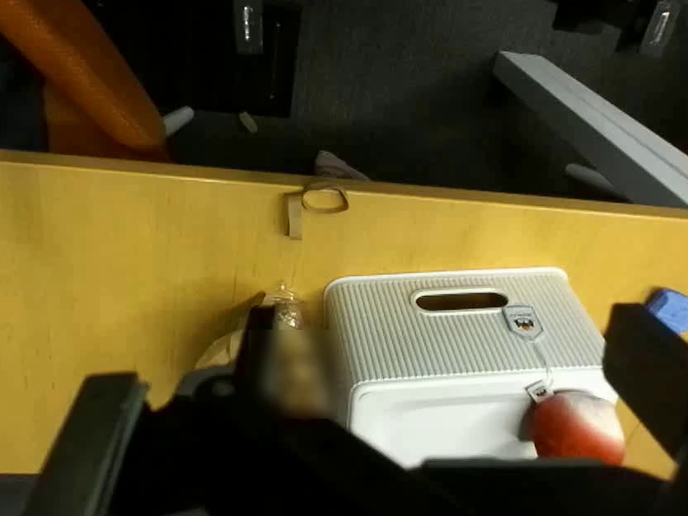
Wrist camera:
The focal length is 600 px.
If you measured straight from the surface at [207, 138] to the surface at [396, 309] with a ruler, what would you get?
2.8 feet
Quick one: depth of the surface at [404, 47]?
4.2 feet
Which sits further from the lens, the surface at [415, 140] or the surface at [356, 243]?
the surface at [415, 140]
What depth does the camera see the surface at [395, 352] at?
1.9 feet
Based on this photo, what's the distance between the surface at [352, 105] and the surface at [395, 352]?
2.8 feet
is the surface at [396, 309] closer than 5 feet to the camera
yep
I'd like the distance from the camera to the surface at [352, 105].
4.4 feet
